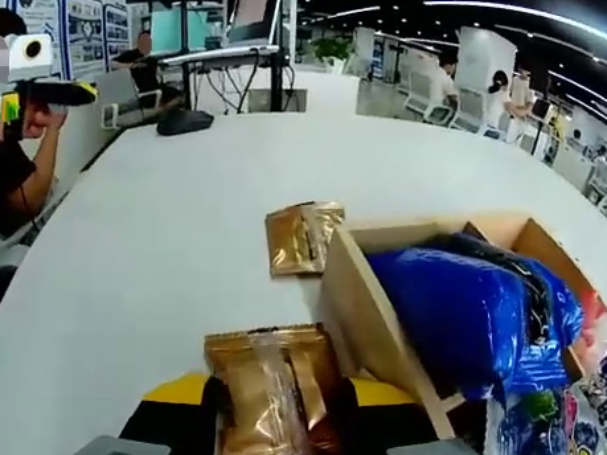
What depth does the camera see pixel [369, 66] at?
187.0 in.

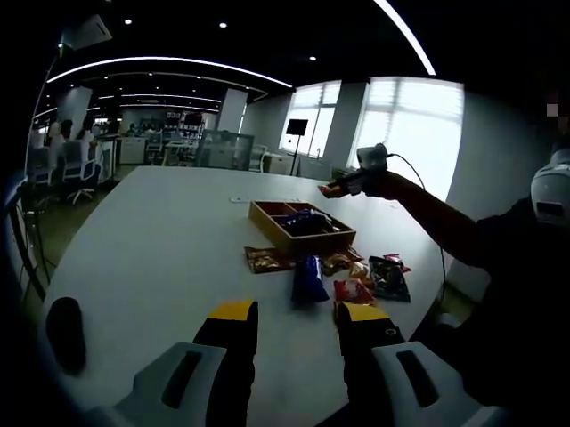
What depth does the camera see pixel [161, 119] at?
166.4 in.

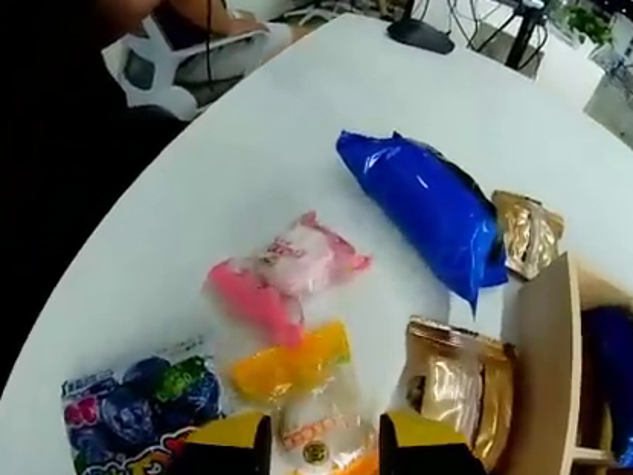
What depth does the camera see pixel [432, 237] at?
5.8 in.

